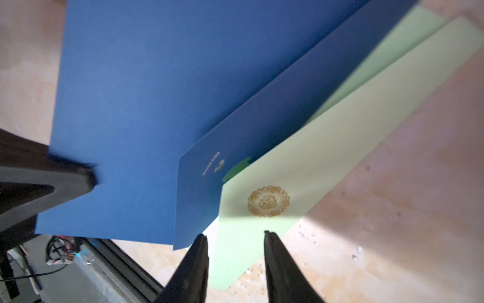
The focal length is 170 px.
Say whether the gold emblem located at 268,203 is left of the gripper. no
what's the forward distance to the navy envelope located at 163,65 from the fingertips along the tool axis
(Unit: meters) Close to 0.02 m.
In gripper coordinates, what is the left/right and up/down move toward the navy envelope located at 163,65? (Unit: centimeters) Go 3 cm to the left and 8 cm up.
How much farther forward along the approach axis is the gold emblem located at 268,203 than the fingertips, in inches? Close to 1 in.
